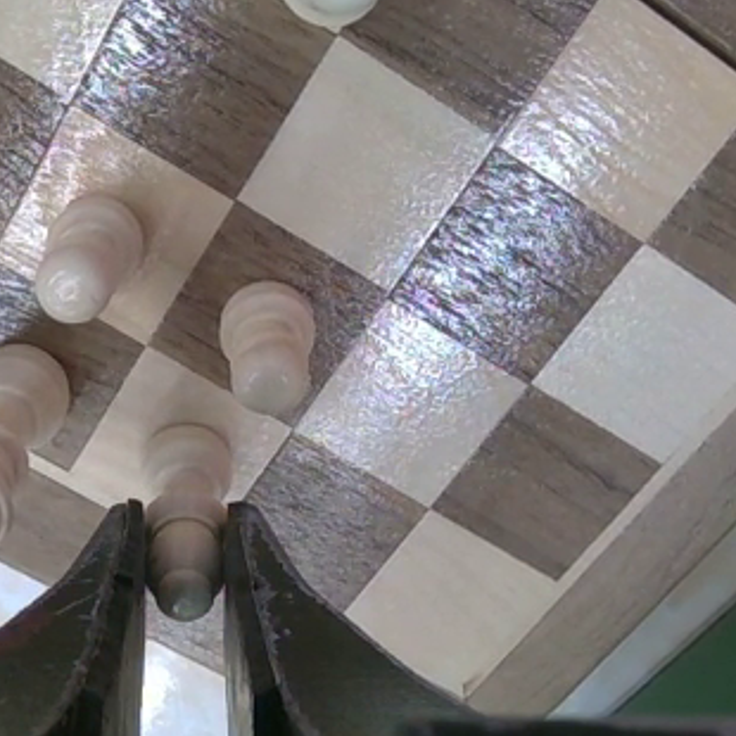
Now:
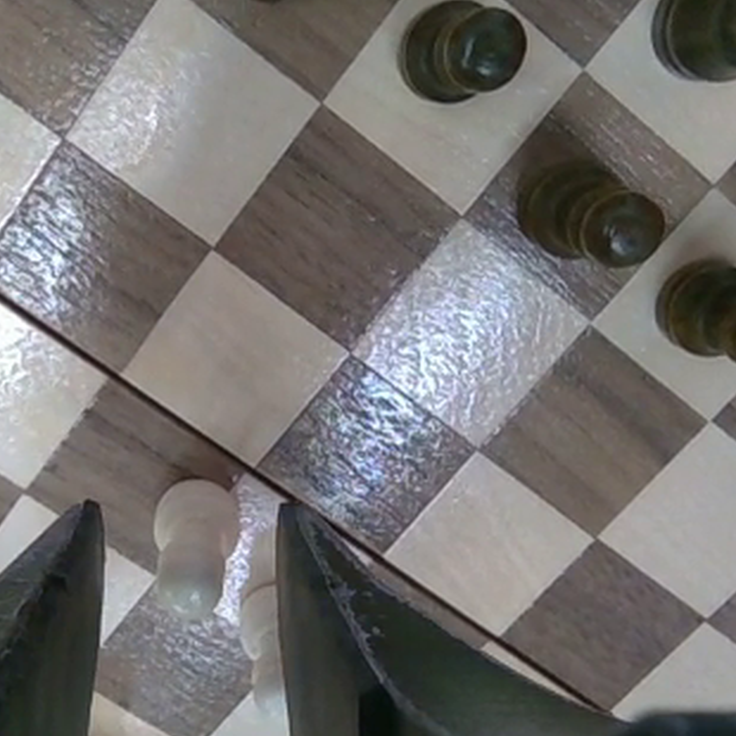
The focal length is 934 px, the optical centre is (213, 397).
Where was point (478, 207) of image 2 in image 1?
out of view
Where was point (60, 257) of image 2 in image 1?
out of view
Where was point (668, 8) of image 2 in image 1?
out of view
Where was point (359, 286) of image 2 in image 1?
out of view
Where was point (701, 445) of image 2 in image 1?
out of view
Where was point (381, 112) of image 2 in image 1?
out of view
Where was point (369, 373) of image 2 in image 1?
out of view
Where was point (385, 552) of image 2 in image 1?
out of view
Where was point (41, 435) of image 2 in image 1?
out of view
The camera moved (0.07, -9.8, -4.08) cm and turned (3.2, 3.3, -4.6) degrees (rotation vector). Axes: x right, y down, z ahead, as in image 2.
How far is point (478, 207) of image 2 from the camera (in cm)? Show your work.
Match in image 1: out of view, so can't triangulate
Depth by eye ~ 15.7 cm
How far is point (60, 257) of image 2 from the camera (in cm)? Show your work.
Match in image 1: out of view, so can't triangulate
Depth by eye ~ 16.0 cm
